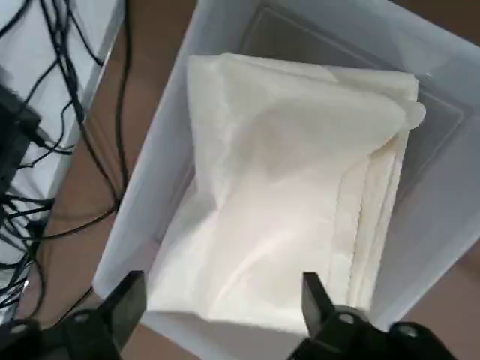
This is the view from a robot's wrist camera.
Prompt: Tell me the sideways distance I'd have to cover to line up with the box at 442,187. Answer in a sentence. It may not be in the frame, in which case answer "n/a".
Response: The side-to-side move that centers the gripper on the box at 442,187 is 0.18 m right.

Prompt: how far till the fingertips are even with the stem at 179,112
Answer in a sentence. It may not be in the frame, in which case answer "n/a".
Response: n/a

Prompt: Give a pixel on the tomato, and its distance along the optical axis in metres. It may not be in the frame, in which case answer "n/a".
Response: n/a

